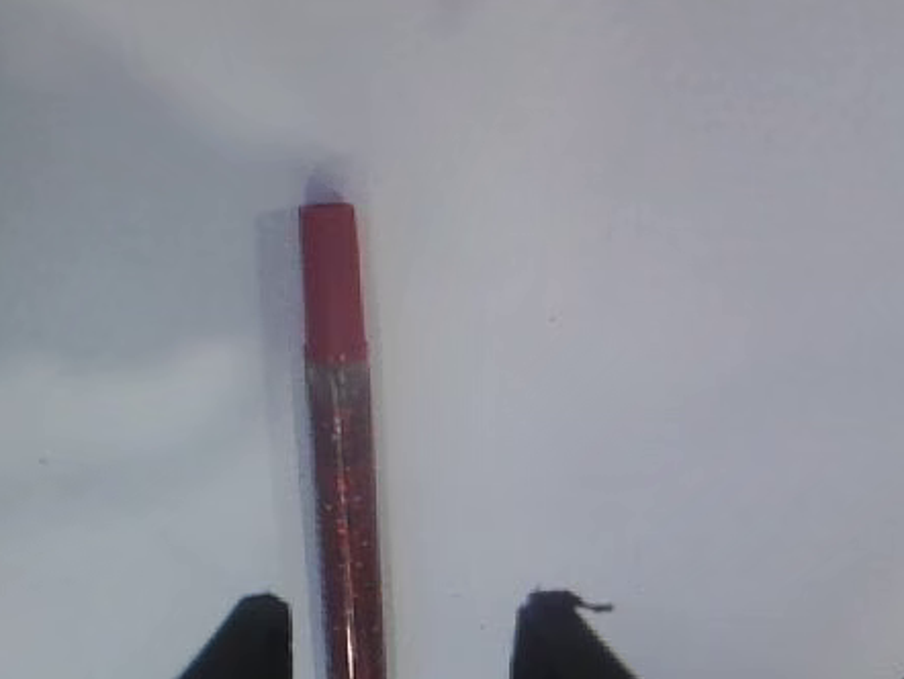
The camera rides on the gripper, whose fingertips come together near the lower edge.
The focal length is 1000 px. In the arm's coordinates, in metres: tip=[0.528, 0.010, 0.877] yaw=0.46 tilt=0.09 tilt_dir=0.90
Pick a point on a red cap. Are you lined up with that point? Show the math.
Red cap: pixel (330, 244)
Spot straight below the gripper: (359, 388)
Gap right in the picture ≈ -0.006 m
Gap up in the picture ≈ 0.031 m
Picture right, in the arm's axes = (cos(yaw), sin(yaw)) = (cos(0.46), sin(0.46)) = (0.896, 0.444)
Picture up, in the arm's axes = (-sin(yaw), cos(yaw)) = (-0.444, 0.896)
Move = gap right · picture right + gap up · picture up = -0.006 · (0.896, 0.444) + 0.031 · (-0.444, 0.896) = (-0.019, 0.025) m
Target = tip + move = (0.528, 0.010) + (-0.019, 0.025) = (0.509, 0.035) m
Distance to move = √((-0.019)² + 0.025²) = 0.031 m
Lined up (within 0.02 m)? 0.031 ≥ 0.02, so no
